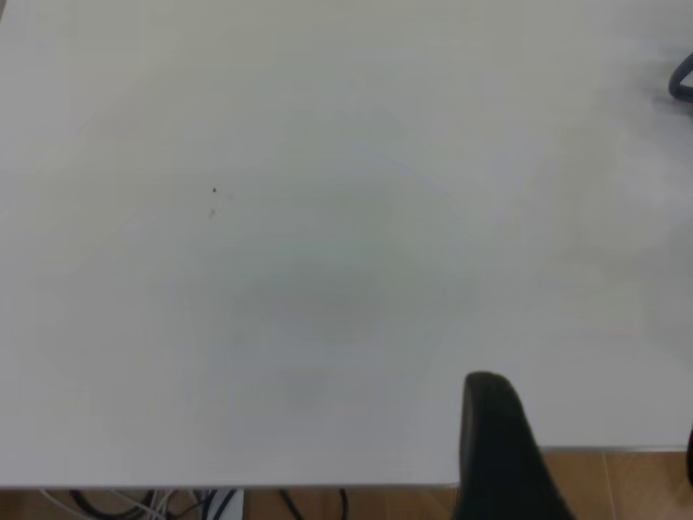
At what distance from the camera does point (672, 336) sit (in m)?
0.49

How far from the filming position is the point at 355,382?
0.48m

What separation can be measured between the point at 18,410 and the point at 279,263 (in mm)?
211

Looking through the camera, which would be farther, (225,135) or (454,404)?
(225,135)

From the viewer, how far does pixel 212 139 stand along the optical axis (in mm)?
575

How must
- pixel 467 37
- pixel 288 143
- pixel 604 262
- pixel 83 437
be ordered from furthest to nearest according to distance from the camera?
pixel 467 37, pixel 288 143, pixel 604 262, pixel 83 437

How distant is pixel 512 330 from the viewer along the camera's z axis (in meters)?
0.50

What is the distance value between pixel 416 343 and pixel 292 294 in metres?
0.10

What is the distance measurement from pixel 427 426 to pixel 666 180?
0.29 metres

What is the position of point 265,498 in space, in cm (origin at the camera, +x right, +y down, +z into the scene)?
(-18.4, 48.2, 139.2)

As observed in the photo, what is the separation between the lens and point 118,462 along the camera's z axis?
454 mm

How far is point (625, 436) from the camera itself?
18.09 inches

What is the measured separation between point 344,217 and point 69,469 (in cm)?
27.1

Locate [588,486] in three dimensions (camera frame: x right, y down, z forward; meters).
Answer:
(0.515, 0.482, 1.471)

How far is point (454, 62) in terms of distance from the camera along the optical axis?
2.020 feet

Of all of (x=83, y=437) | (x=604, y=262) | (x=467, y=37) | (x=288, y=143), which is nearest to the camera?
(x=83, y=437)

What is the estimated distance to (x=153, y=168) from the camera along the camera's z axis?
561 millimetres

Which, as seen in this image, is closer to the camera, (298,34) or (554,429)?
(554,429)

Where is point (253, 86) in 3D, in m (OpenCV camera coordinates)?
(-0.090, -0.164, 0.601)

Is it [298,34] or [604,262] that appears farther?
[298,34]

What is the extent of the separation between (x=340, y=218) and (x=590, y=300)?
20.4 cm

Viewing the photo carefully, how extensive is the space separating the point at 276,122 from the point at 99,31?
0.20 m

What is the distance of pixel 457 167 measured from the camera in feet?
1.85
